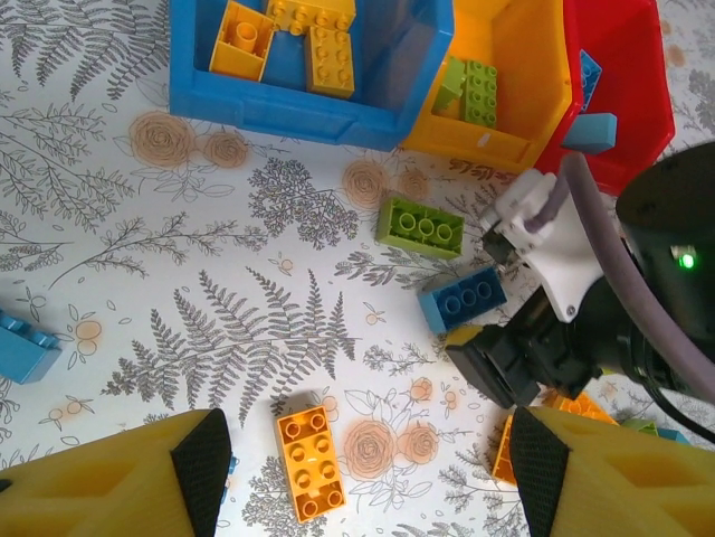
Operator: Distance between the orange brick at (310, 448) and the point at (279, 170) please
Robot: Roughly 189 mm
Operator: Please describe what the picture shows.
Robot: The picture shows a surface with a botanical print on which toy bricks are scattered, with blue, yellow and red bins holding more bricks at the top, a robotic gripper at the right and yellow gripper fingers at the bottom edge.
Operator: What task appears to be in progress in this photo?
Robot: Toy building bricks appear to be being sorted by colour into bins.
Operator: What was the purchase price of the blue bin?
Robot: The photo cannot show its price.
